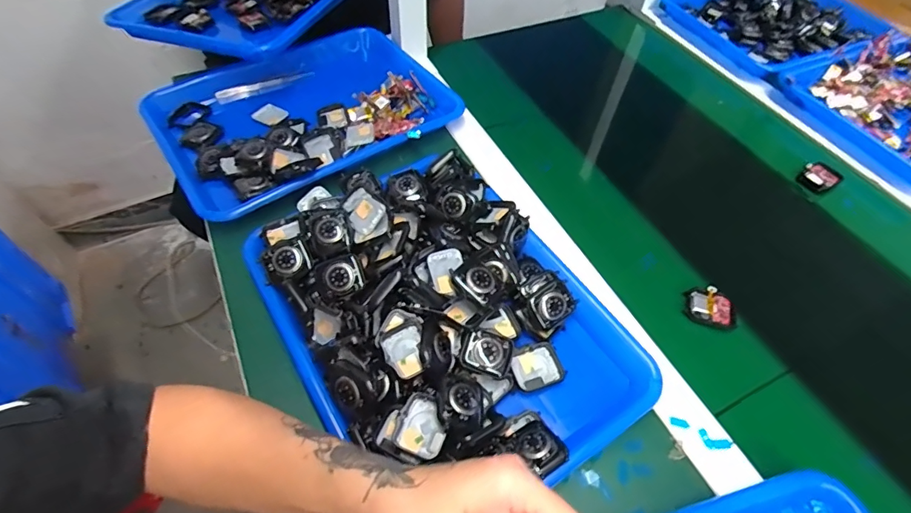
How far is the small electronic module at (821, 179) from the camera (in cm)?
56.7
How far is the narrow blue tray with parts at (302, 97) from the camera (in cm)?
57.7
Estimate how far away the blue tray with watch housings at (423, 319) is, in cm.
40.0
